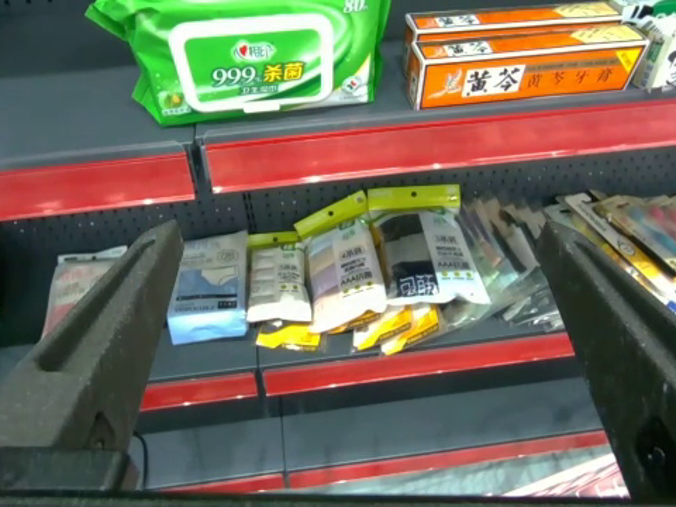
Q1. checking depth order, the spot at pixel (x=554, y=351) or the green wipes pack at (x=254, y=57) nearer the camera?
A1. green wipes pack at (x=254, y=57)

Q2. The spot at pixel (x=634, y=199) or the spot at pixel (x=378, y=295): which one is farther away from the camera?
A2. spot at pixel (x=634, y=199)

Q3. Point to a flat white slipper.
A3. Not found.

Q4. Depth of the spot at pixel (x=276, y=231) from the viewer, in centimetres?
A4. 81

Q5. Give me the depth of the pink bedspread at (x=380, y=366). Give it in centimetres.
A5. Pink bedspread not found.

